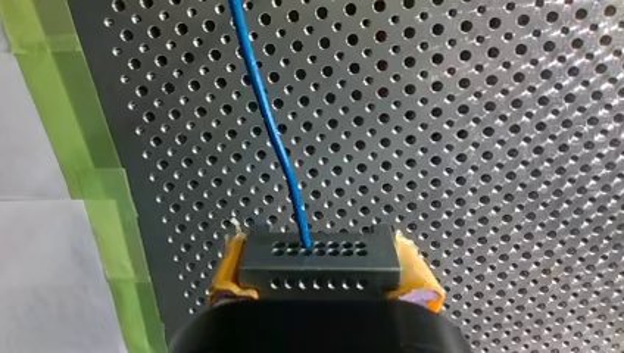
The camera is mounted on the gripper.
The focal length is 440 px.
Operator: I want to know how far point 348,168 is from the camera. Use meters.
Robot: It's 0.361 meters away.
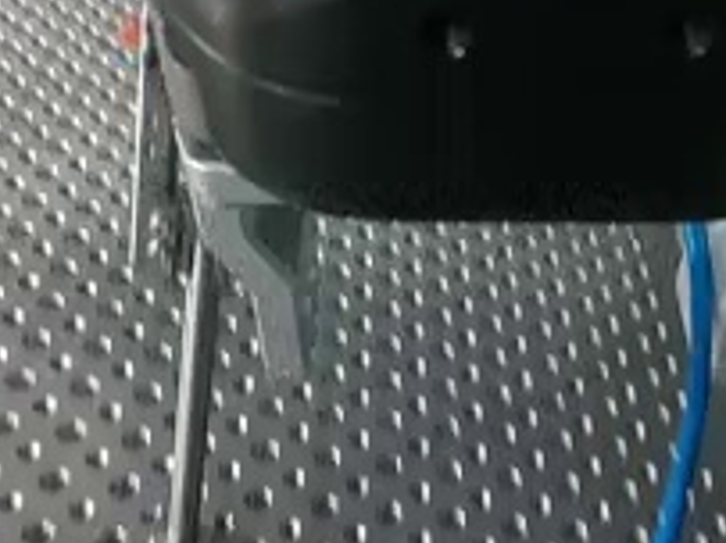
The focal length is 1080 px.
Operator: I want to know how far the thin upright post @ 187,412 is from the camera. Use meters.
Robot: It's 0.275 meters away.
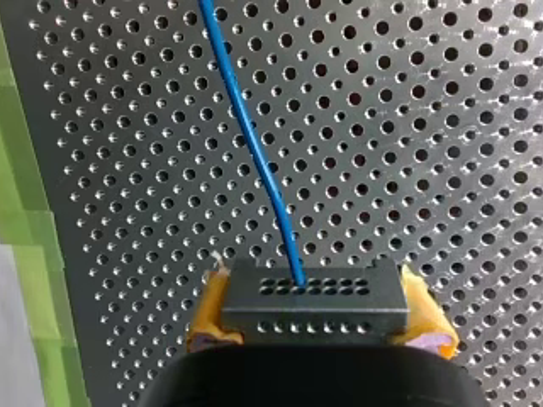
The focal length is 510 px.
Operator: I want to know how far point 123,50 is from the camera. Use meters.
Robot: It's 0.352 meters away.
